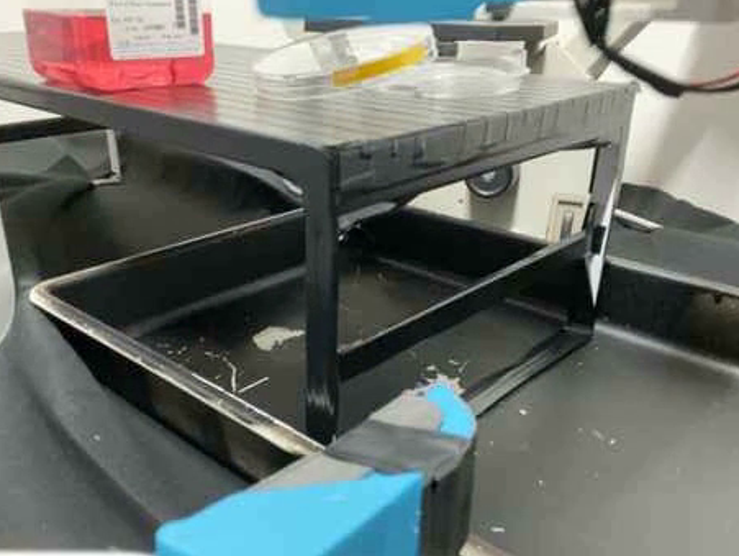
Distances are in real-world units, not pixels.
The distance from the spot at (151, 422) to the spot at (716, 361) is 308 millimetres.
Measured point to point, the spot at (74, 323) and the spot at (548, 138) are 240 millimetres apart.
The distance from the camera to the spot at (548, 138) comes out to 335 millimetres.
